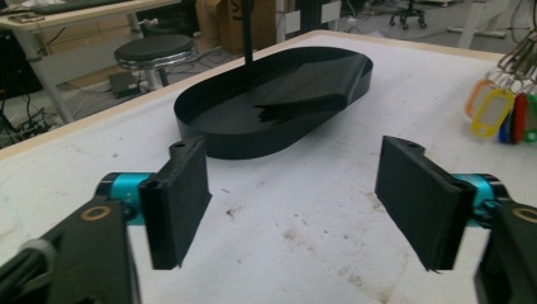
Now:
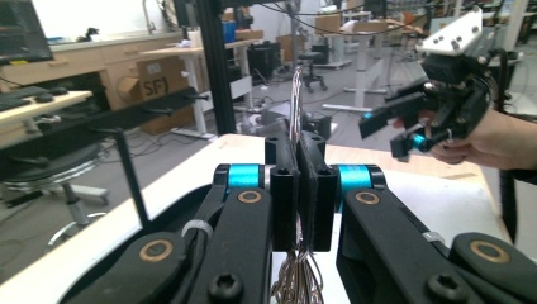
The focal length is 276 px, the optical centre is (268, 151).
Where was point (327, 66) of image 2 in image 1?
[431, 1]
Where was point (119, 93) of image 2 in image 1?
[208, 8]
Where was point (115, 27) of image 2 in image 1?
out of view
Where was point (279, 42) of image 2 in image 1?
out of view
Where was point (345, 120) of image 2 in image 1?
hidden
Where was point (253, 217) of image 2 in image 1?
on the gripper
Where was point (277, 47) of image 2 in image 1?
out of view
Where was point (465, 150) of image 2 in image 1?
out of view
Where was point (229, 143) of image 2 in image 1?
[321, 35]
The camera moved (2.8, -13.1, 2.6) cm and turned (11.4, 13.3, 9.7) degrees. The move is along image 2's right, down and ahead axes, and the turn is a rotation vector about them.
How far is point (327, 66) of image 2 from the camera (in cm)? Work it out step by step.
Same point in image 1: (431, 1)
Lens distortion: small
Without the rotation = (431, 1) rotated by (-11.4, -13.3, -9.7) degrees = (327, 60)
Shift in y = 60 − 66 = -6 px, too small to triangulate
Depth by eye ≈ 461.1 cm
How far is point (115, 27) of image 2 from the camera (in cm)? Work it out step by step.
Same point in image 1: out of view, so can't triangulate
Depth by eye ≈ 290.7 cm
